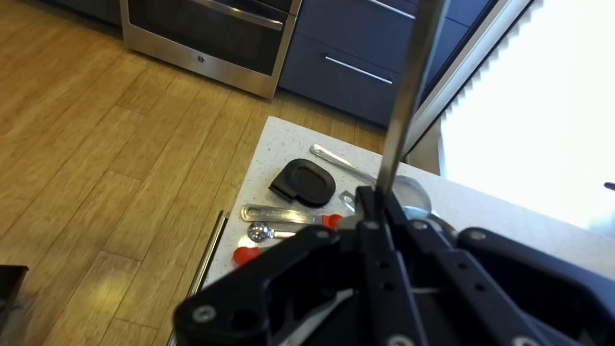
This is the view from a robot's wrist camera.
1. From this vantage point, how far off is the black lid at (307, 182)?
399mm
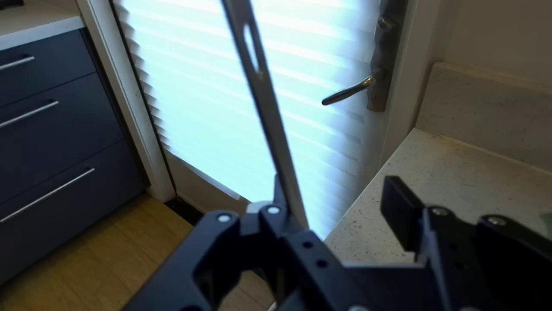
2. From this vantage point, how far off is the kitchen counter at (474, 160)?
428mm
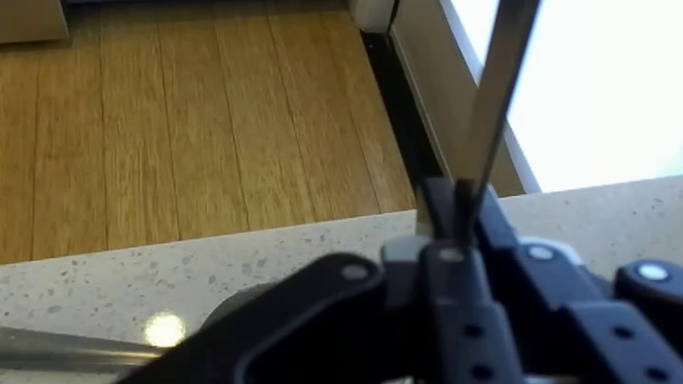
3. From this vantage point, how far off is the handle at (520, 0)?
122mm
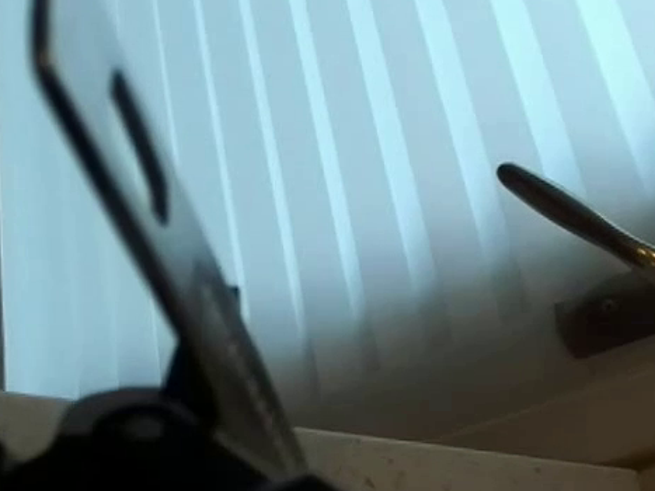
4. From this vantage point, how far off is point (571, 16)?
631mm
